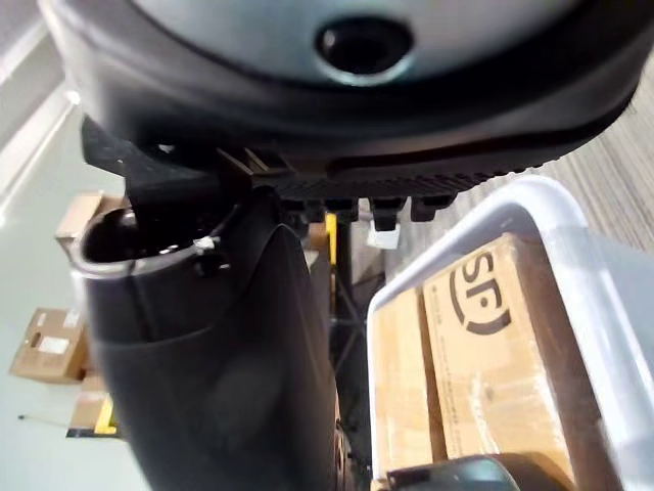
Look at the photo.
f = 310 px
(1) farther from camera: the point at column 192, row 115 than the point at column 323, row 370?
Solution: no
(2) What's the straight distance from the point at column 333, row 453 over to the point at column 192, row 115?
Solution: roughly 3.6 in
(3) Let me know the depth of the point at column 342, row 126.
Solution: Close to 2.0 in.
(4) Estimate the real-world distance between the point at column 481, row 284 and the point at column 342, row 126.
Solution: roughly 9.3 in
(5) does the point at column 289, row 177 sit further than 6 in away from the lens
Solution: no
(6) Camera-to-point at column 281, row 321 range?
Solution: Estimated at 2.4 in.
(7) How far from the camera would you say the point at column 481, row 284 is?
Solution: The camera is 9.8 in from the point at column 481, row 284.
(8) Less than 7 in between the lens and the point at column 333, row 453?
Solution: yes
